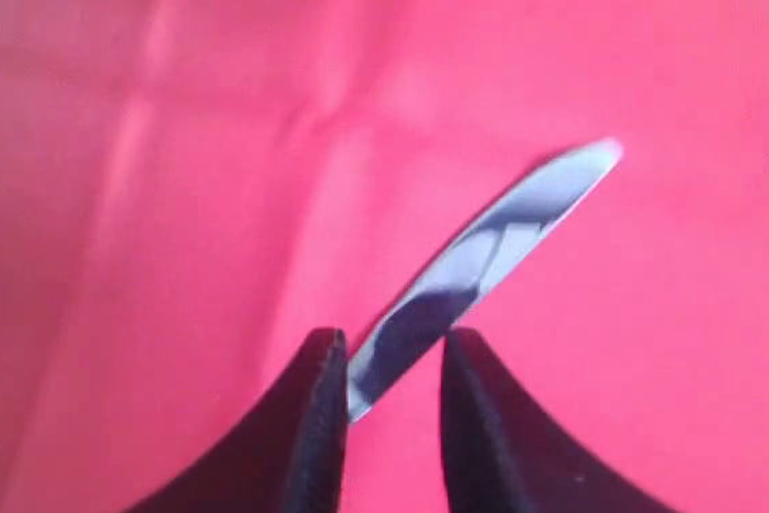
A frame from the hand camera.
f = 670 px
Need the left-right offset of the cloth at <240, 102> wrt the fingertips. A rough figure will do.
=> left by 4 centimeters
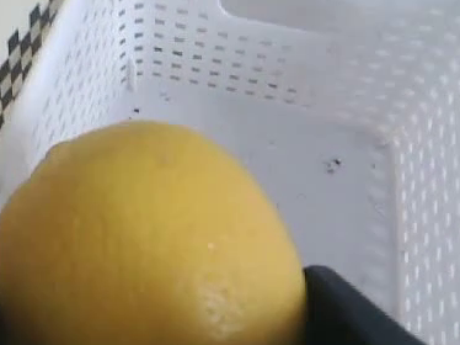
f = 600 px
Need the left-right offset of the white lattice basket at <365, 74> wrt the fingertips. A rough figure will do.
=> right by 9 centimeters
